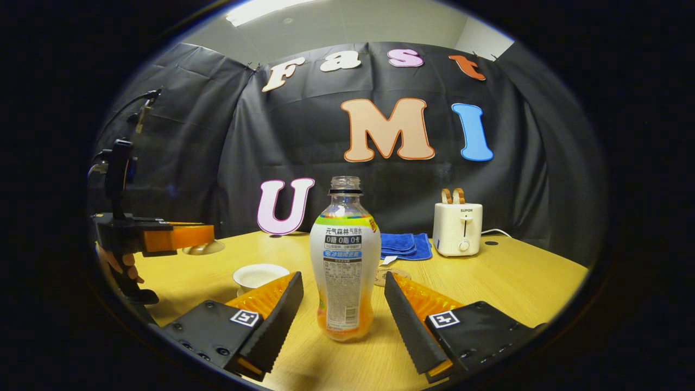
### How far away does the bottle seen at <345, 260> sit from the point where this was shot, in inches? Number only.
4.7

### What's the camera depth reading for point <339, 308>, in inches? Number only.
5.1

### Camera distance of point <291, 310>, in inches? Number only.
3.9

